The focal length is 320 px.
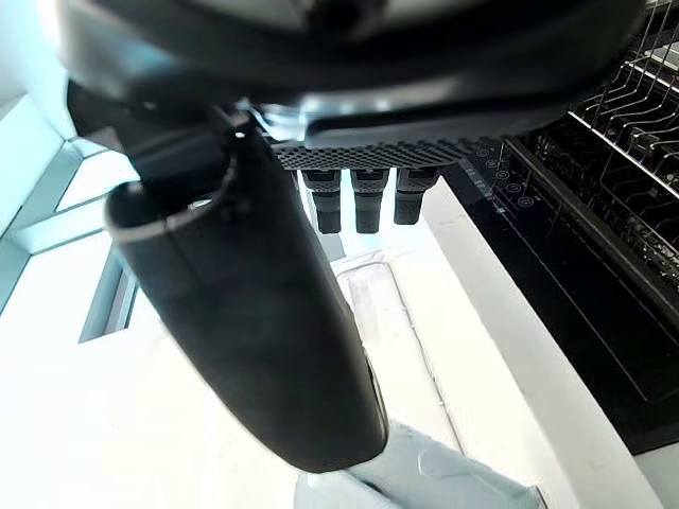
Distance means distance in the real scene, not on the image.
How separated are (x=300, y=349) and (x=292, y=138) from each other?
0.139 ft

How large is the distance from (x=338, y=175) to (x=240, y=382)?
0.088 m

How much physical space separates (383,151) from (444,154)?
1.4 centimetres

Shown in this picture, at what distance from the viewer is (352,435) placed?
0.074 meters

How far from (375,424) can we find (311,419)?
2.1 cm

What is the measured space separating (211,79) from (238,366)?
0.160 ft

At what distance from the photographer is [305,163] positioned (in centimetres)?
8.9

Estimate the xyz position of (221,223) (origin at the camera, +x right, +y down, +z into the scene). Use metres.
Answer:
(-0.019, -0.006, 0.051)

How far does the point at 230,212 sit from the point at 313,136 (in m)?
0.023

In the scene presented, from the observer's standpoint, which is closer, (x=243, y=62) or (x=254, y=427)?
(x=243, y=62)

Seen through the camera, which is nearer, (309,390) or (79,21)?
(79,21)

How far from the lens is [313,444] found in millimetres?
71

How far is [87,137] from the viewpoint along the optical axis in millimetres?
50

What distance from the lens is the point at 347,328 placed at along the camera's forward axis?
0.072m

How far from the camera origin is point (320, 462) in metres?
0.073

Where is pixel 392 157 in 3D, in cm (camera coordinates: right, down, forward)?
(1.3, -2.6, 8.2)

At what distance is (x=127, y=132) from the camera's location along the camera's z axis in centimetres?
4.9

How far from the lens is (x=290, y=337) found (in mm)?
60

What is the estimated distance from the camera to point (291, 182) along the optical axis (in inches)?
2.44

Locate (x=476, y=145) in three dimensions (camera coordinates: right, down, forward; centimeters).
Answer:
(2.8, -2.3, 6.6)

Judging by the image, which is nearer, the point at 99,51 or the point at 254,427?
the point at 99,51
